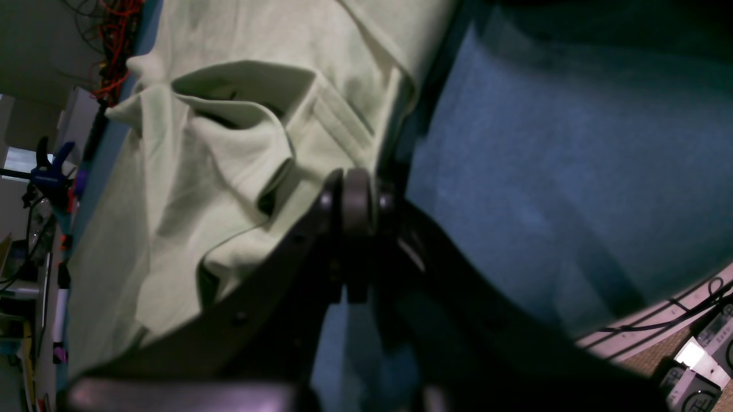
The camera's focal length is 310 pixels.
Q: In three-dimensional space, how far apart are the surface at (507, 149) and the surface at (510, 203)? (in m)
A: ~0.021 m
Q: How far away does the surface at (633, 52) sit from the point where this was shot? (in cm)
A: About 9.8 cm from the camera.
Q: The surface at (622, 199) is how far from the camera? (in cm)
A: 9.5 cm or so.
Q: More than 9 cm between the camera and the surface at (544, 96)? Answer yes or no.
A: yes
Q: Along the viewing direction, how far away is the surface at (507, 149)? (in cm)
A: Maybe 12.0 cm.
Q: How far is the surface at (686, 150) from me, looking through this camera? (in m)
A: 0.087 m.
